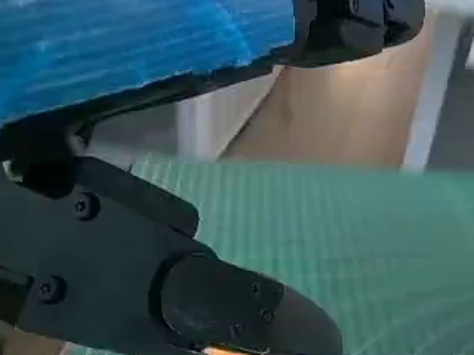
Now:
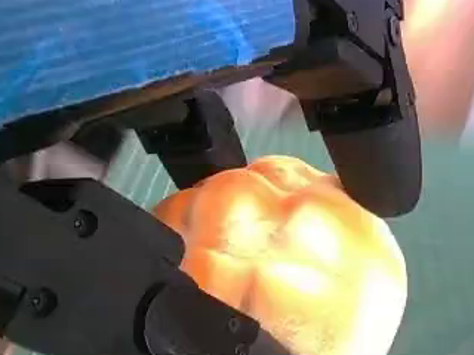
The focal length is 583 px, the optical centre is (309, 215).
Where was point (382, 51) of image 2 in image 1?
moved
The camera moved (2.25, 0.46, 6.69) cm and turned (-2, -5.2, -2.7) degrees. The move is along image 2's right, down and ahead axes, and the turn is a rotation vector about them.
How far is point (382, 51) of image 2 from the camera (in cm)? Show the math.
Same point in image 1: it moved, so can't triangulate
Estimated depth ≈ 12.9 cm
